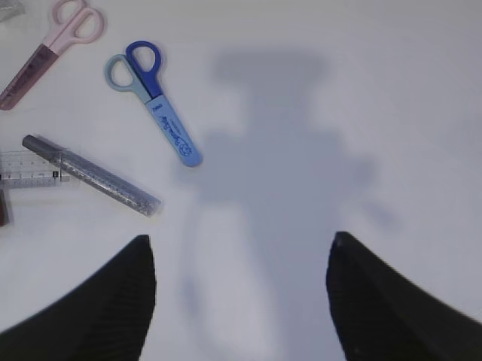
How far do the fingertips need to slide left or right to match up with the blue scissors located at x=154, y=101?
A: 6.9 cm right
B: 6.9 cm left
Answer: B: 6.9 cm left
Would a 40 cm advance of the TCP along its approach vector fall short of the blue scissors located at x=154, y=101?
A: No
B: Yes
Answer: A: No
